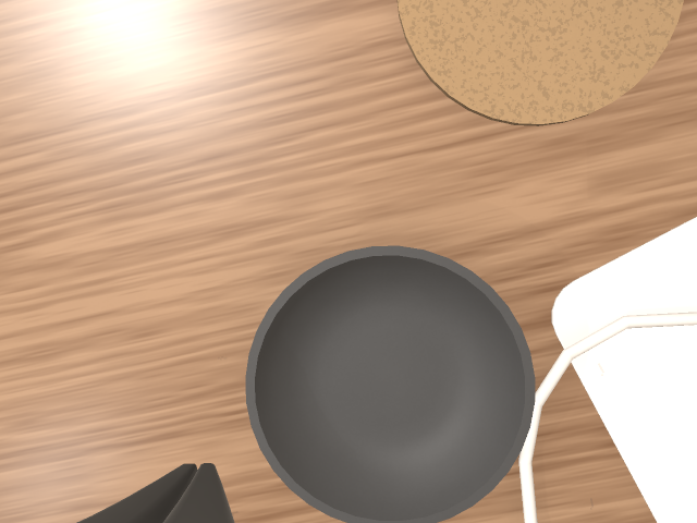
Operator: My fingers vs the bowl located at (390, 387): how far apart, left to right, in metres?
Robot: 0.043 m to the right, more or less.
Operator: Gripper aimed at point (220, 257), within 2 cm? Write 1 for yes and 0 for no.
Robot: 0
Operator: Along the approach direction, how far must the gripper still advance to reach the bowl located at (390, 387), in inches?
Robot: Around 3.5 in to go.
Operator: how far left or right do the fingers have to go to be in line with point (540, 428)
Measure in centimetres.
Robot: That's 9.5 cm to the right.
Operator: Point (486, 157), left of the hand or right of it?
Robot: I'd say right.
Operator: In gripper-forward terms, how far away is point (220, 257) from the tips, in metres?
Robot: 0.095 m or so.
